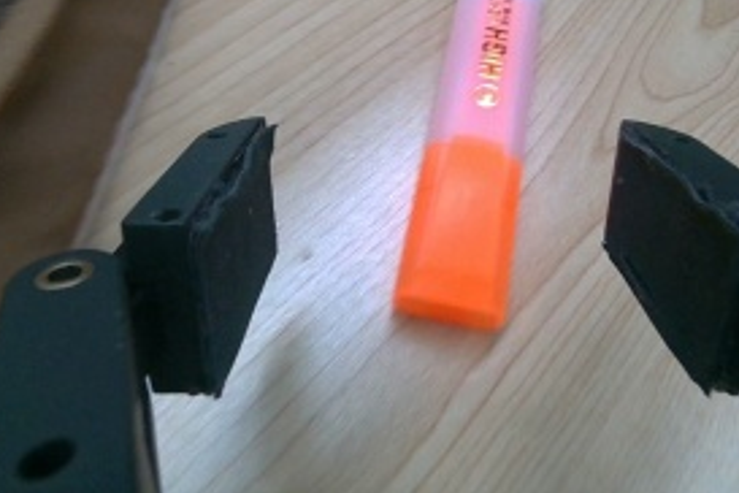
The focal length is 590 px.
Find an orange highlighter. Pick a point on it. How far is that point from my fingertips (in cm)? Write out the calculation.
Where the fingertips would meet: at (432, 145), depth: about 10.8 cm
Orange highlighter: at (450, 288), depth: about 12.2 cm
Ahead = object depth - fingertip depth = 12.2 - 10.8 = 1.4 cm
Right of the fingertips: about 0.5 cm
Down from the fingertips: about 2.9 cm
Distance = sqrt(ahead^2 + right^2 + down^2) = sqrt(1.4^2 + 0.5^2 + 2.9^2) = 3.3 cm
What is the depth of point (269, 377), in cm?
12.2
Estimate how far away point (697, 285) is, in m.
0.080
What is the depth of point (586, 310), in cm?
13.6
